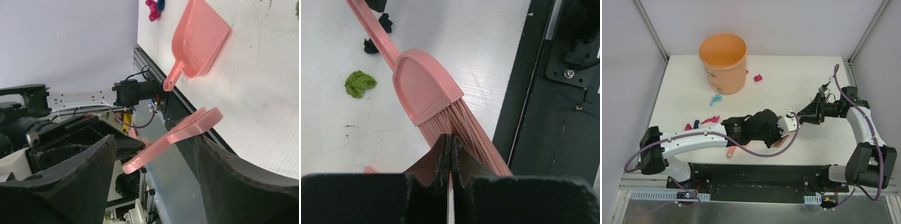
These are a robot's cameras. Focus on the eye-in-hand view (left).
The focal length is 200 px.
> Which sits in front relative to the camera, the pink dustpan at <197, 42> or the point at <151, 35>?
pink dustpan at <197, 42>
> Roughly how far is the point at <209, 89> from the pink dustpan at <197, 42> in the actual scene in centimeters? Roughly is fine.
11
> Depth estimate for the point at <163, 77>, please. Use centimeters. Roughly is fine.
63
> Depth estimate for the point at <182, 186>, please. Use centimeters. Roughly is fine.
59
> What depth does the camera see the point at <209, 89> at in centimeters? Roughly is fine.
40
